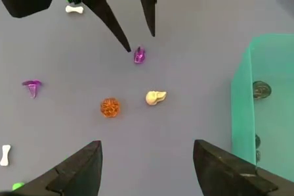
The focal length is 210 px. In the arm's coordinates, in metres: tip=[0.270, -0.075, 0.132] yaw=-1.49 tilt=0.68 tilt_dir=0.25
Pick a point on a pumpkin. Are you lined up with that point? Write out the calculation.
Pumpkin: pixel (110, 106)
Where the gripper would land if it went straight down: (153, 171)
Offset right in the image: about -0.049 m
Offset up in the image: about 0.073 m
Image right, in the arm's axes = (cos(yaw), sin(yaw)) = (cos(-1.49), sin(-1.49)) = (0.081, -0.997)
Image up, in the arm's axes = (-sin(yaw), cos(yaw)) = (0.997, 0.081)
Move = offset right * image right + offset up * image up = -0.049 * (0.081, -0.997) + 0.073 * (0.997, 0.081) = (0.069, 0.055) m
New position = tip + move = (0.270, -0.075) + (0.069, 0.055) = (0.339, -0.020) m
Distance to move = sqrt(0.069^2 + 0.055^2) = 0.088 m
Lined up (within 0.02 m)? 0.088 >= 0.02, so no
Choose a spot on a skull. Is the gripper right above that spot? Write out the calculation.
Skull: pixel (155, 98)
Where the gripper would land if it went straight down: (153, 171)
Offset right in the image: about 0.005 m
Offset up in the image: about 0.081 m
Image right, in the arm's axes = (cos(yaw), sin(yaw)) = (cos(-1.49), sin(-1.49)) = (0.081, -0.997)
Image up, in the arm's axes = (-sin(yaw), cos(yaw)) = (0.997, 0.081)
Move = offset right * image right + offset up * image up = 0.005 * (0.081, -0.997) + 0.081 * (0.997, 0.081) = (0.081, 0.002) m
New position = tip + move = (0.270, -0.075) + (0.081, 0.002) = (0.351, -0.073) m
Distance to move = sqrt(0.081^2 + 0.002^2) = 0.081 m
Lined up (within 0.02 m)? 0.081 >= 0.02, so no
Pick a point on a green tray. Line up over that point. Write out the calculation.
Green tray: pixel (286, 98)
Where the gripper would land if it went straight down: (153, 171)
Offset right in the image: about 0.153 m
Offset up in the image: about 0.078 m
Image right, in the arm's axes = (cos(yaw), sin(yaw)) = (cos(-1.49), sin(-1.49)) = (0.081, -0.997)
Image up, in the arm's axes = (-sin(yaw), cos(yaw)) = (0.997, 0.081)
Move = offset right * image right + offset up * image up = 0.153 * (0.081, -0.997) + 0.078 * (0.997, 0.081) = (0.090, -0.146) m
New position = tip + move = (0.270, -0.075) + (0.090, -0.146) = (0.360, -0.221) m
Distance to move = sqrt(0.090^2 + (-0.146)^2) = 0.172 m
Already lined up (within 0.02 m)? 0.172 >= 0.02, so no
